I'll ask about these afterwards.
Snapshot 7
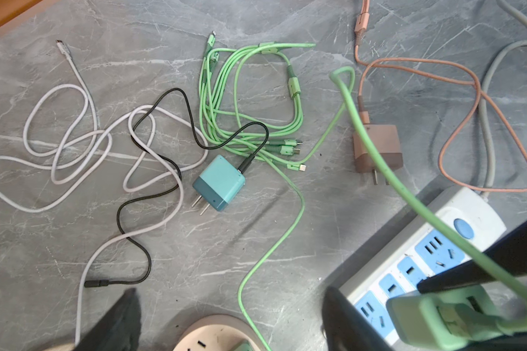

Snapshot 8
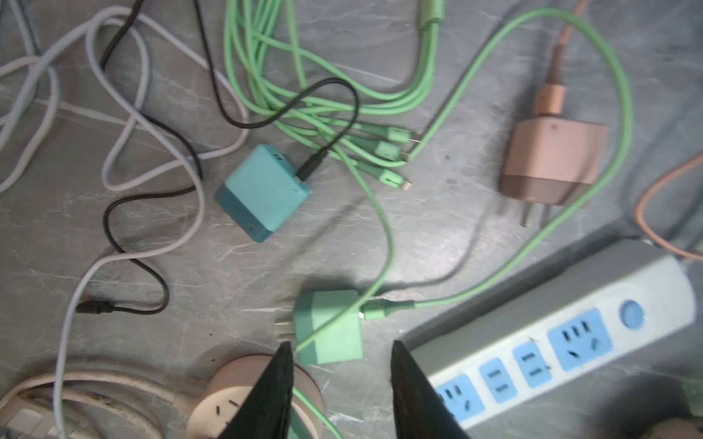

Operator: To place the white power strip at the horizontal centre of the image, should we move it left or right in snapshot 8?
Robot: left
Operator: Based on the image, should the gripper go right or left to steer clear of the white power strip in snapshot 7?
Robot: left
